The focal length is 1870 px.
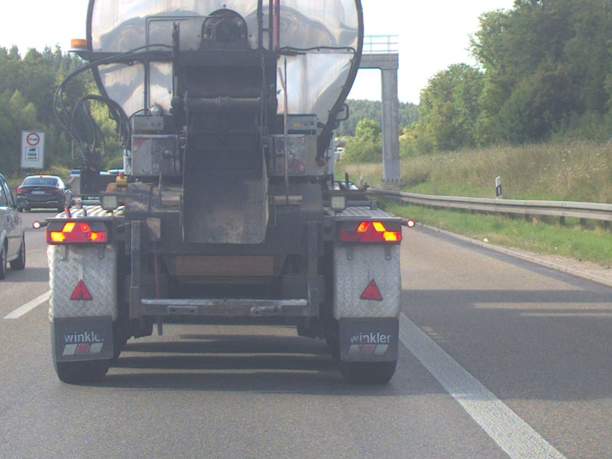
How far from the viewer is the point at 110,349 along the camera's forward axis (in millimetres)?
12568

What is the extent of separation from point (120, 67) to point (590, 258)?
66.1 ft

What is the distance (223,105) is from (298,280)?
4.34ft

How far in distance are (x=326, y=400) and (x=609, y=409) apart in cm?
185

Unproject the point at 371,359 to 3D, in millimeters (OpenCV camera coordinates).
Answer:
(439, 868, 12584)

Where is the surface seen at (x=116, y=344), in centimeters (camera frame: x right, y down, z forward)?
(-128, 77, 1254)

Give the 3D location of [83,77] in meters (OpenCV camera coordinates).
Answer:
(-1.52, -1.03, 12.69)

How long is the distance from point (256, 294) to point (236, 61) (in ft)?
6.93

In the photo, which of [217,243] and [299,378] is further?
[299,378]

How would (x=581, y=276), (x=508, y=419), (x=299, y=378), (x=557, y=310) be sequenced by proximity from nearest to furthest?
(x=508, y=419)
(x=299, y=378)
(x=557, y=310)
(x=581, y=276)

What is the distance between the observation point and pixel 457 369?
14484 millimetres

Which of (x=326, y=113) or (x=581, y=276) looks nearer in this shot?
(x=326, y=113)

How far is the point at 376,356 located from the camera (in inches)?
496

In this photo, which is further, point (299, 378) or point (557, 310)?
point (557, 310)

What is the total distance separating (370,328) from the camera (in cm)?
1257

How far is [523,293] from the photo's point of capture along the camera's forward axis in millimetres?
23693

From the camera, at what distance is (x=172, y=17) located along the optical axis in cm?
1318

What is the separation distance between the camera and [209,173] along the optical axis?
12982mm

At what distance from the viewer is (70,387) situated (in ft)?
43.0

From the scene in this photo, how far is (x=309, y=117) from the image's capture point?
1327cm

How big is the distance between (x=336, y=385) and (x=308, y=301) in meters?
0.83

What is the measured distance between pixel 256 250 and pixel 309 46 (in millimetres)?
1602

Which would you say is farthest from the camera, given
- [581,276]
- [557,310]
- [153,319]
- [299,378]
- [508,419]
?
[581,276]
